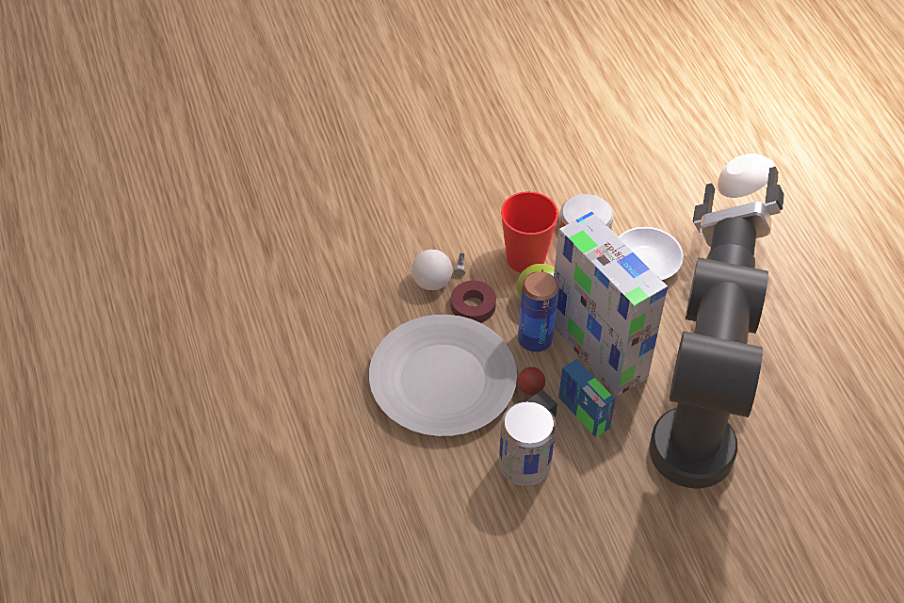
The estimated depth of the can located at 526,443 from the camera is 1.9 m.
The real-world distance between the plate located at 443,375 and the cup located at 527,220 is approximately 0.3 m.
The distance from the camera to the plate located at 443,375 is 2.1 m.
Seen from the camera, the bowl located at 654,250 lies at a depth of 2.2 m.
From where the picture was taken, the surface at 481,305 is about 2.1 m away.
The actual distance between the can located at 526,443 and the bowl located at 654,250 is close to 0.5 m.
